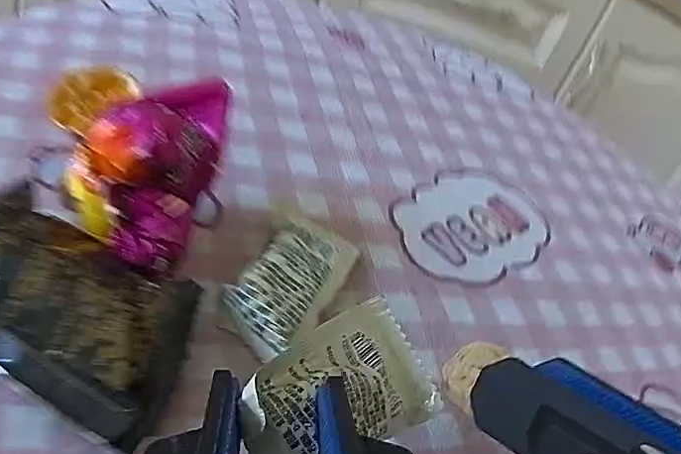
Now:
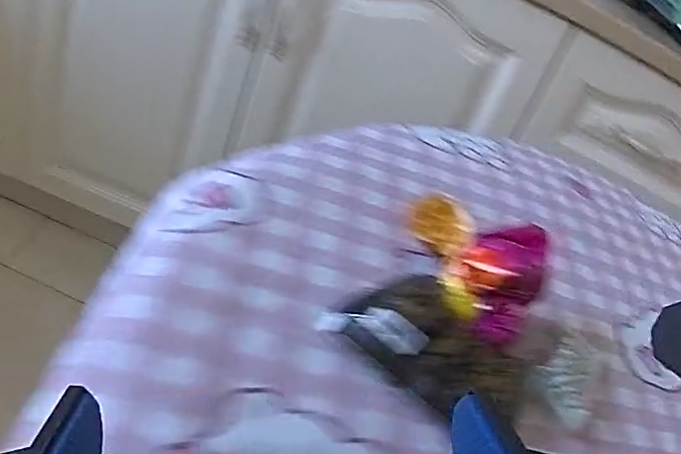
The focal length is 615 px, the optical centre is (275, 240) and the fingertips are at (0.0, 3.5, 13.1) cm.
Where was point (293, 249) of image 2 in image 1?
out of view
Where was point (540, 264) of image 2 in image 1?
[217, 131]
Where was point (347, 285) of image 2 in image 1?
out of view
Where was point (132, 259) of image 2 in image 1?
out of view
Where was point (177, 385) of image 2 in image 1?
out of view
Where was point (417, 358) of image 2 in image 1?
out of view
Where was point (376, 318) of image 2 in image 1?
out of view
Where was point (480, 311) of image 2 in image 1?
[112, 218]
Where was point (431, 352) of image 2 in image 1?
[7, 297]
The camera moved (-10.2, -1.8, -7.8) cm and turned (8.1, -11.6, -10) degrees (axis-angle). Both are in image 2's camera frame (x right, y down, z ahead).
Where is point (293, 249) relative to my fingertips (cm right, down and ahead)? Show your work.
Same point in image 1: out of view, so can't triangulate
Depth by eye ≈ 28.2 cm
Right of the camera = (x - centre x) * depth / focal length = (293 - 275) * 28.2 / 615 = 0.8 cm
Down from the camera = (y - centre y) * depth / focal length = (249 - 240) * 28.2 / 615 = 0.4 cm
From the fingertips = (right, down, depth) - fingertips = (0.8, 0.4, 28.2) - (0.0, 3.5, 13.1) = (0.8, -3.1, 15.1) cm
Between the fingers? no
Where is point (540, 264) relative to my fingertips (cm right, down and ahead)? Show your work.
Same point in image 1: (217, 131)
Lens distortion: too large to triangulate
Depth by eye ≈ 26.5 cm
Right of the camera ≈ 12.2 cm
Down from the camera ≈ 1.1 cm
From the fingertips = (right, down, depth) - fingertips = (12.2, 1.1, 26.5) - (0.0, 3.5, 13.1) = (12.2, -2.4, 13.4) cm
Between the fingers? no
